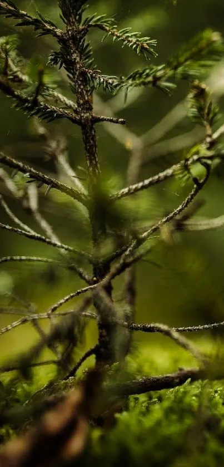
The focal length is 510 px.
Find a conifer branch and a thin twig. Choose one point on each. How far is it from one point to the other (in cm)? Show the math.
Conifer branch: at (122, 35), depth ≈ 38.1 cm
Thin twig: at (81, 362), depth ≈ 43.6 cm
Difference in the image plane ≈ 25.9 cm
Depth difference = 43.6 - 38.1 = 5.5 cm
Total distance = √(difference in the image plane² + depth difference²) = √(25.9² + 5.5²) = 26.5 cm
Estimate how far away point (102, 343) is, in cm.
45.4
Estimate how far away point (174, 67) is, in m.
0.337
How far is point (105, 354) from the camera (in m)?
0.454
